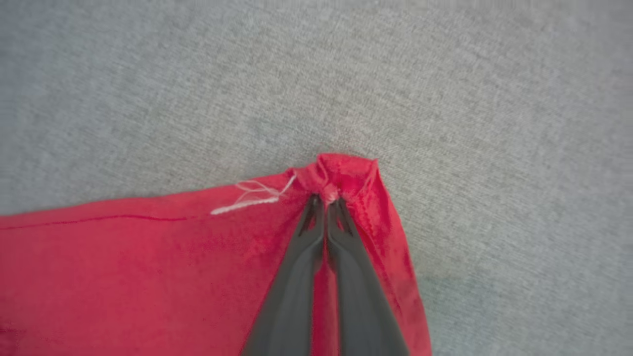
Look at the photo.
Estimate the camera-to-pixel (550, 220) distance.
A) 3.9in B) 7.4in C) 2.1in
A) 3.9in
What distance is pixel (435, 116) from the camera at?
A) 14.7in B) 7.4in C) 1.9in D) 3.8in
D) 3.8in
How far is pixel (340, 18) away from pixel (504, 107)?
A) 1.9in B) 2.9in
B) 2.9in
